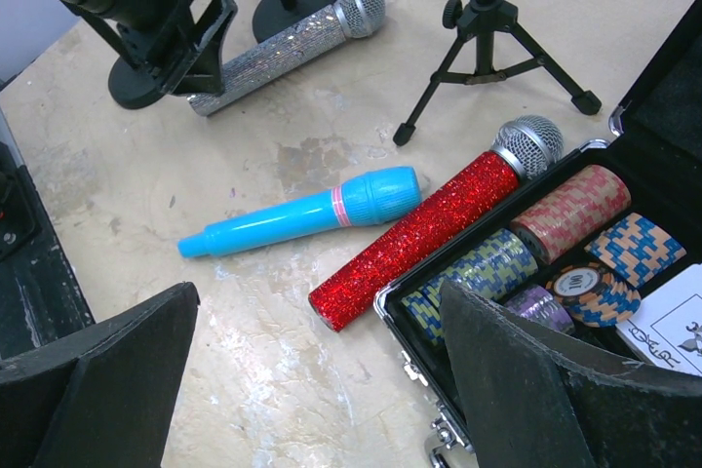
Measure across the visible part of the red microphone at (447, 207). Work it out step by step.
Physical size ~ 22.7 cm
Edge pixels: (316, 310), (554, 124)
Size in pixels = sqrt((554 - 316)**2 + (310 - 124)**2) = 302 px
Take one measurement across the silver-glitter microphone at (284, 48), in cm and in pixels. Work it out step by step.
Physical size ~ 3.8 cm
Edge pixels: (278, 34), (294, 68)
Size in pixels = sqrt((294 - 278)**2 + (68 - 34)**2) = 38 px
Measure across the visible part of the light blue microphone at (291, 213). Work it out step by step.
Physical size ~ 20.2 cm
Edge pixels: (202, 232), (420, 188)
Size in pixels = sqrt((420 - 202)**2 + (232 - 188)**2) = 222 px
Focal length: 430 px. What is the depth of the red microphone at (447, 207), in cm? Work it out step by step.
Distance = focal length * physical size / size in pixels = 430 * 22.7 / 302 = 32.3 cm
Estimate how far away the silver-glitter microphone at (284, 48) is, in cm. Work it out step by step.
Distance = focal length * physical size / size in pixels = 430 * 3.8 / 38 = 43.0 cm
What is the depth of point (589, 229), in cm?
28.5
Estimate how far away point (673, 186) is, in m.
0.277
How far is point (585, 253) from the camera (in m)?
0.294
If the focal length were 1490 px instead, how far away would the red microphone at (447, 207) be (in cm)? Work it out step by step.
Distance = focal length * physical size / size in pixels = 1490 * 22.7 / 302 = 112.0 cm
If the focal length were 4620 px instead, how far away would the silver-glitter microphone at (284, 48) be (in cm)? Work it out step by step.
Distance = focal length * physical size / size in pixels = 4620 * 3.8 / 38 = 462.0 cm
